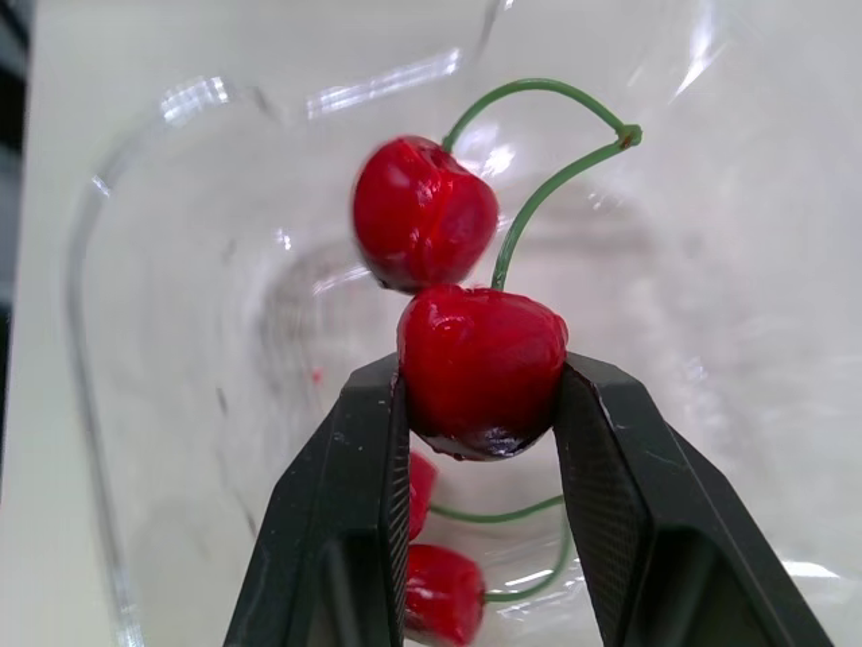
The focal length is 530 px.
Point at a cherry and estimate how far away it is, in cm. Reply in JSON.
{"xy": [423, 212], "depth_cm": 9.4}
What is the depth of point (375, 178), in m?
0.099
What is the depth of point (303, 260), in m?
0.182
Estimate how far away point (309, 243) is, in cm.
18.2
